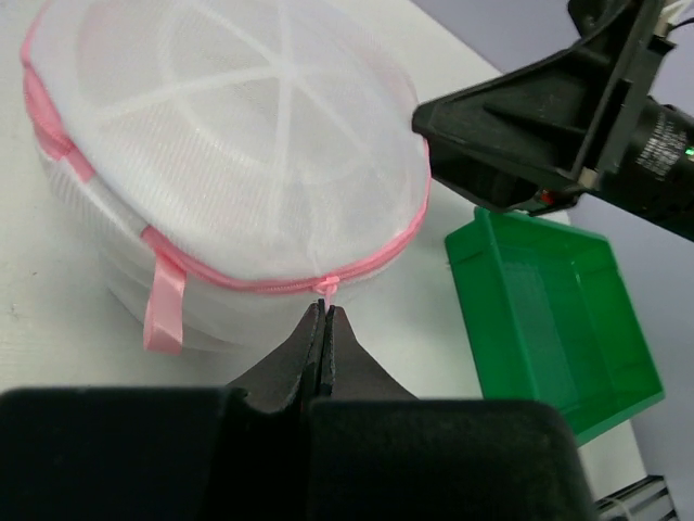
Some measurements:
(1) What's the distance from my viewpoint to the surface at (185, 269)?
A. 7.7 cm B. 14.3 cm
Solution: B. 14.3 cm
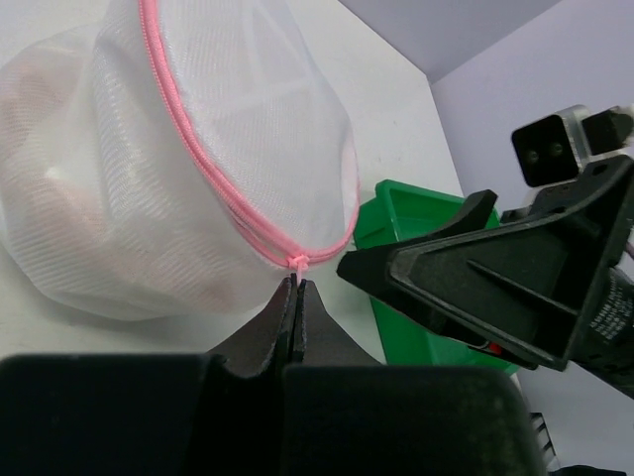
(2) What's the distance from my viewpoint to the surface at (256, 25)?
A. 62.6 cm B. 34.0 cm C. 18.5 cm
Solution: C. 18.5 cm
